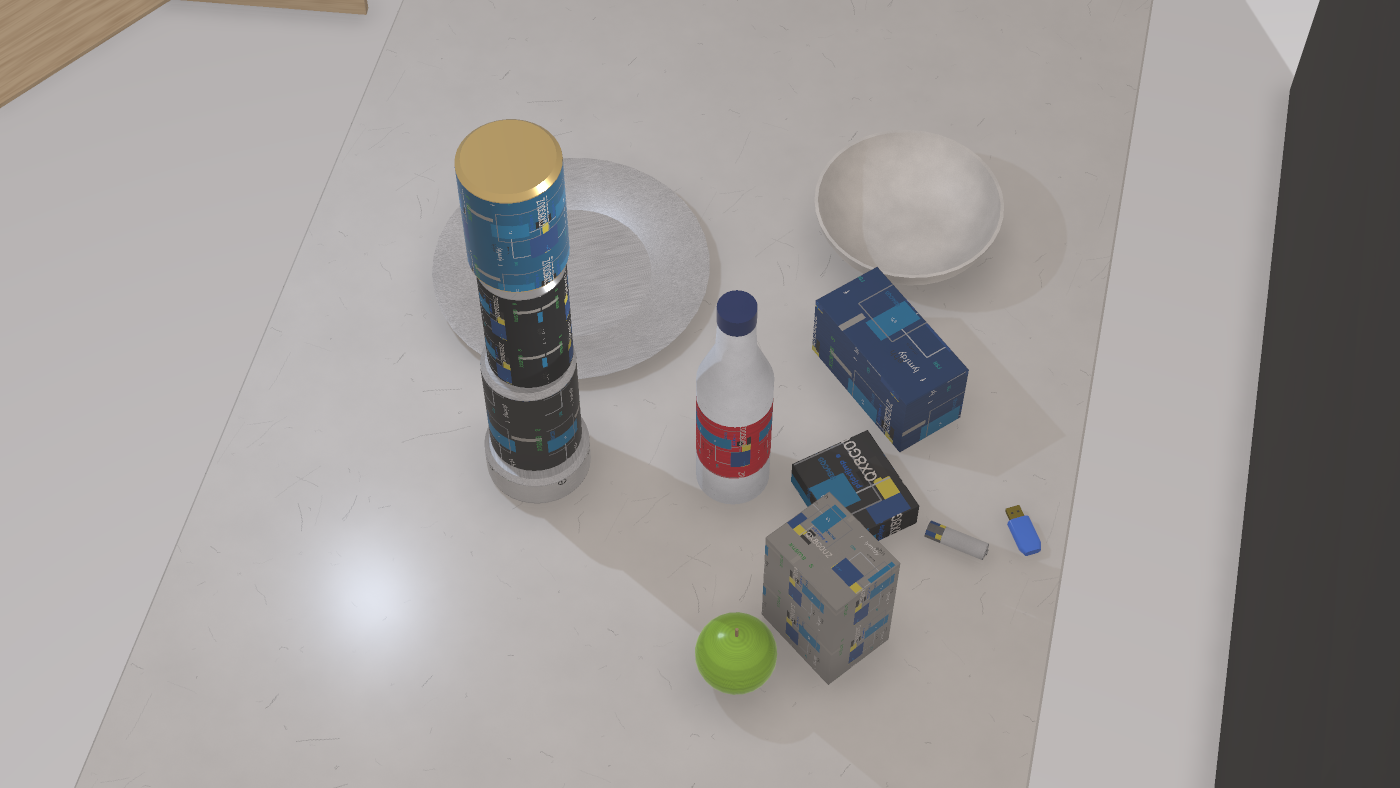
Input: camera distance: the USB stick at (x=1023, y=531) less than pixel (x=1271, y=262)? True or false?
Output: true
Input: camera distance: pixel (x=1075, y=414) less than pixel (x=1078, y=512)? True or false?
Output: true
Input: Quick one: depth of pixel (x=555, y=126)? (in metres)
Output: approximately 2.01 metres
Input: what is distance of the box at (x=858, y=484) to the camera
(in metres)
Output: approximately 1.77 metres
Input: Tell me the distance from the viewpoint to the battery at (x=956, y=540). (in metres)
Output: approximately 1.76 metres
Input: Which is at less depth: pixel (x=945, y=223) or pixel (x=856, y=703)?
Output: pixel (x=856, y=703)
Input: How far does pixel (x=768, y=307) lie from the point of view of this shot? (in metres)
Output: approximately 1.90 metres
